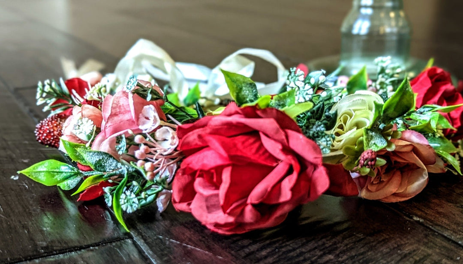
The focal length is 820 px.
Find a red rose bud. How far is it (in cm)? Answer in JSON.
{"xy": [246, 169], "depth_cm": 37.0}
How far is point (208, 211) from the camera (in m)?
0.377
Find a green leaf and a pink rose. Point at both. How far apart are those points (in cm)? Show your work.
Green leaf: at (51, 172), depth ≈ 42.3 cm
Pink rose: at (401, 170), depth ≈ 41.6 cm
Gap in the image plane ≈ 18.0 cm
Depth gap = 42.3 − 41.6 = 0.7 cm
Straight-line distance = √(gap in the image plane² + depth gap²) = √(18.0² + 0.7²) = 18.0 cm
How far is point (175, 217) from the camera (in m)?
0.410
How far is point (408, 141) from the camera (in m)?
0.406
